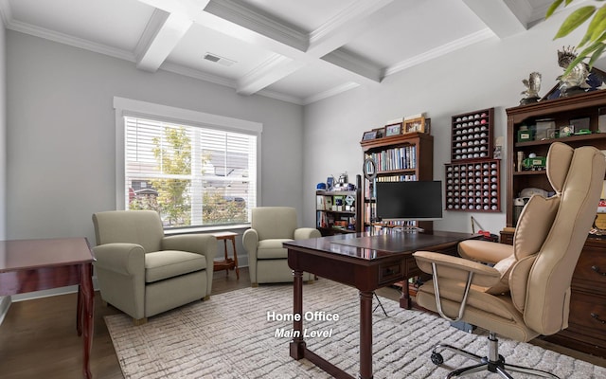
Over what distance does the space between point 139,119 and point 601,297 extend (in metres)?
4.71

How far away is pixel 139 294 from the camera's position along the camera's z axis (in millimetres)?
2643

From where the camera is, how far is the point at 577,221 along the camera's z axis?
141 centimetres

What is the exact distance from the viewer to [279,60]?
387 cm

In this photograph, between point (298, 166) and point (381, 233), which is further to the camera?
point (298, 166)

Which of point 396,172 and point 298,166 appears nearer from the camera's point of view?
point 396,172

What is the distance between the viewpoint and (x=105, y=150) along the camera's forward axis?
3.71 m

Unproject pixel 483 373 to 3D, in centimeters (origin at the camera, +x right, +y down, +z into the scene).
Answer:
(111, 113, 196)

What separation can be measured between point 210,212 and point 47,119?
2.11 meters

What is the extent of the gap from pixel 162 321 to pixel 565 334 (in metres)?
3.13

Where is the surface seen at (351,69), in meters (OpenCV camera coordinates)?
(0.59, -1.45, 3.87)

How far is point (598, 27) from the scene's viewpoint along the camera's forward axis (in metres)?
0.54

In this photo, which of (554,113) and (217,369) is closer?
(217,369)

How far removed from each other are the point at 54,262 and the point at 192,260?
141cm

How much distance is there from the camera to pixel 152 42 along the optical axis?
323 cm

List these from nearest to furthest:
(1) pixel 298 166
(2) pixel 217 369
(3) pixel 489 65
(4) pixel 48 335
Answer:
(2) pixel 217 369, (4) pixel 48 335, (3) pixel 489 65, (1) pixel 298 166

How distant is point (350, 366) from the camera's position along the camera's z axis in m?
2.05

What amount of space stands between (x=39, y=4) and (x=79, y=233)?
2254 mm

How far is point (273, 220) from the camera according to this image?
13.7 feet

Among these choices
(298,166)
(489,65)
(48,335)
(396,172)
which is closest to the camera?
(48,335)

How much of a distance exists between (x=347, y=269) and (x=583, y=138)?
2.15m

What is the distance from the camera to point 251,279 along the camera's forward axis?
371 cm

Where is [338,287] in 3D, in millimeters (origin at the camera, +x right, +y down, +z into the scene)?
(407, 1123, 3652)
